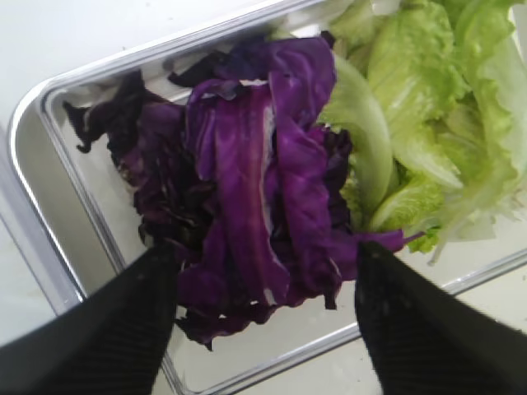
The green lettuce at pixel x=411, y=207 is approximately 2.7 cm in width.
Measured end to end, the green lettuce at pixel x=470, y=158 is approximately 2.1 cm.
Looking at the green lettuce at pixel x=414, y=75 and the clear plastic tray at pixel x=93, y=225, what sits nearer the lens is the green lettuce.
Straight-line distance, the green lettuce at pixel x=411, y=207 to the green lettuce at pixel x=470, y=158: 3.2 cm.
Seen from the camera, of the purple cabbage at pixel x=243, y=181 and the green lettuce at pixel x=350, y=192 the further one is the green lettuce.
